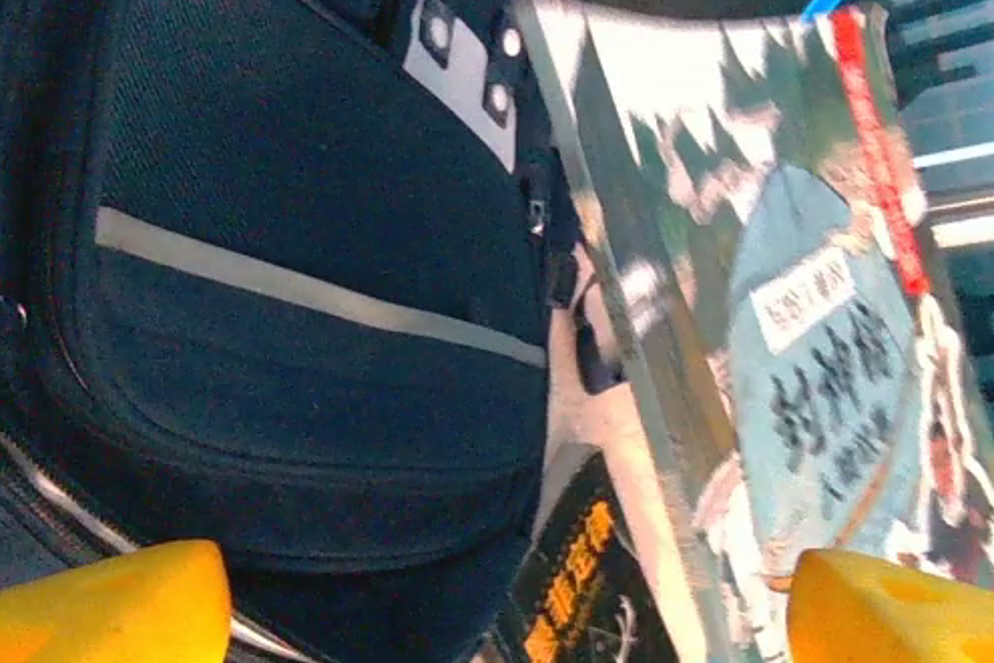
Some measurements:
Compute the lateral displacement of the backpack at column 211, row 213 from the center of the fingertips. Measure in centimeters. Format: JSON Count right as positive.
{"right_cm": -8.5}

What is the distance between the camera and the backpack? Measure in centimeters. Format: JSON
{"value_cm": 22.2}

